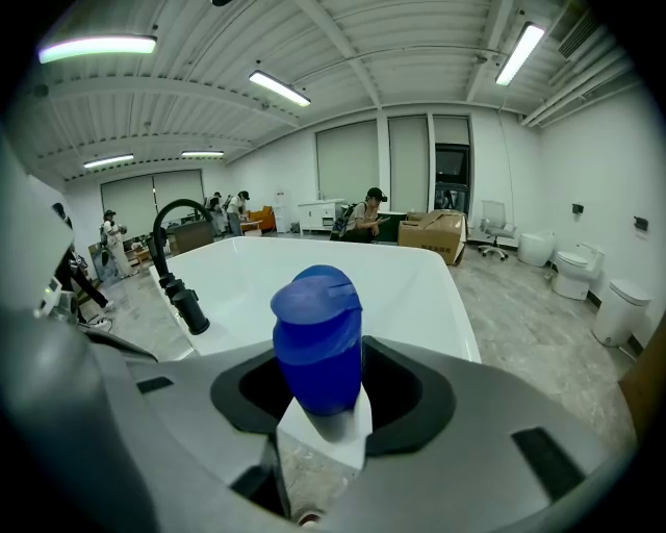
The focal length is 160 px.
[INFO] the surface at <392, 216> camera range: 266.4 centimeters
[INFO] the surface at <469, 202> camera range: 242.8 centimeters
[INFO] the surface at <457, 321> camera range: 24.3 centimeters
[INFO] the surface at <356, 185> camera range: 339.9 centimeters
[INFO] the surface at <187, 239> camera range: 145.3 centimeters
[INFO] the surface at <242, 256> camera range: 114.6 centimeters
